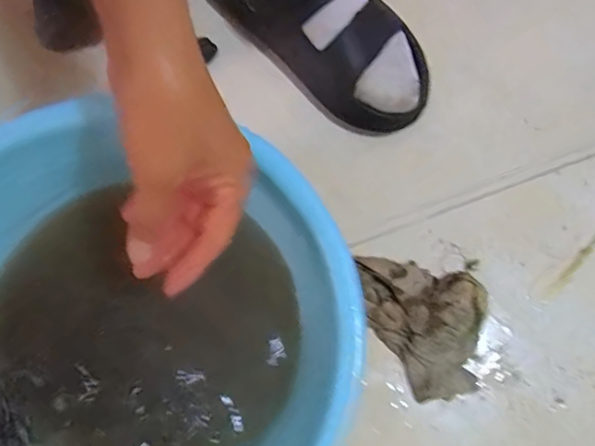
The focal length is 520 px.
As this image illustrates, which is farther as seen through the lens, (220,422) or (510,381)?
(510,381)

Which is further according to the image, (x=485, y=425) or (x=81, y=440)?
(x=485, y=425)

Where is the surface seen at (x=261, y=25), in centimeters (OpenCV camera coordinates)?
(-3.8, -20.6, 53.5)

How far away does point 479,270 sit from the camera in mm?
512

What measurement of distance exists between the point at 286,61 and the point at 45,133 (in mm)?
248

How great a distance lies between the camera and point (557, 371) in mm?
491

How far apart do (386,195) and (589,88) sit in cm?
26.6

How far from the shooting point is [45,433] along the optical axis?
386 millimetres

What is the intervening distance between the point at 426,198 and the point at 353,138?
9.9 cm

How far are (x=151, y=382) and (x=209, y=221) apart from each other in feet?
0.602

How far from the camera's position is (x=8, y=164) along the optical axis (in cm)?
41.5

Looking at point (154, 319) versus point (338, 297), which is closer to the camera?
point (338, 297)

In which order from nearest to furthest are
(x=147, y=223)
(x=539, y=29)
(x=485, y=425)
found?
(x=147, y=223), (x=485, y=425), (x=539, y=29)

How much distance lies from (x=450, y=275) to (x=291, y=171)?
8.31 inches

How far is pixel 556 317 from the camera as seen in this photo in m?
0.507

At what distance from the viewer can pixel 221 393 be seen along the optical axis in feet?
1.388

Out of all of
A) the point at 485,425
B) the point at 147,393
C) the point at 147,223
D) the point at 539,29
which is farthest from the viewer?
the point at 539,29

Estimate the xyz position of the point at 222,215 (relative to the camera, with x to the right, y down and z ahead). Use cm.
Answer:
(-4.6, -0.5, 31.4)

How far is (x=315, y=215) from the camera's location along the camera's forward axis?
0.389 metres

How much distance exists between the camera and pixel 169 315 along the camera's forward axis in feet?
1.437

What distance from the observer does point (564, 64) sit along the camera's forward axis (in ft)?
1.977

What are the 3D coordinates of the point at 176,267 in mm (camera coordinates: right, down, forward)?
(-76, 28, 320)

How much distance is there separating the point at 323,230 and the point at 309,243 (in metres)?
0.015
